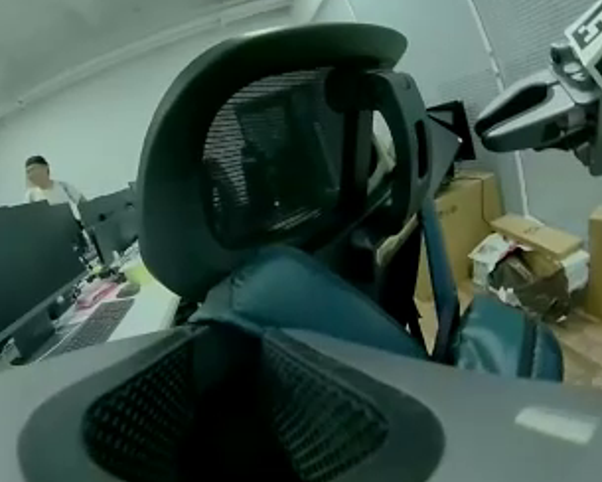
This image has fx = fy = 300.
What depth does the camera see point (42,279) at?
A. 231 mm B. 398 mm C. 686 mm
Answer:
C
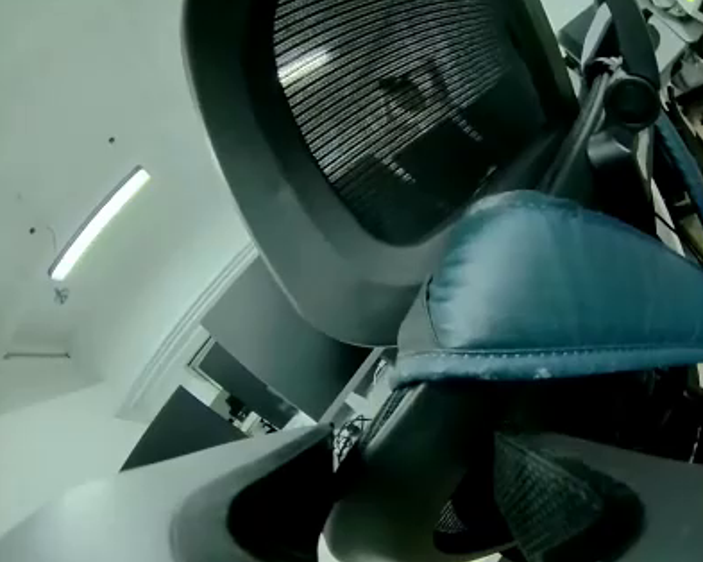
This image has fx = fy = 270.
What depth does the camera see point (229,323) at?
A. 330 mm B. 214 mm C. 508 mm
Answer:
C
